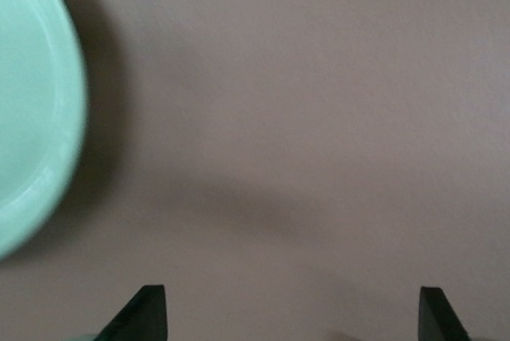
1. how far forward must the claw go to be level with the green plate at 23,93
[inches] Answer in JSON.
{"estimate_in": 2.6}
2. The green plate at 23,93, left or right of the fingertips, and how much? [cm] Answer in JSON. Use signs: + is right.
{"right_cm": -14.5}
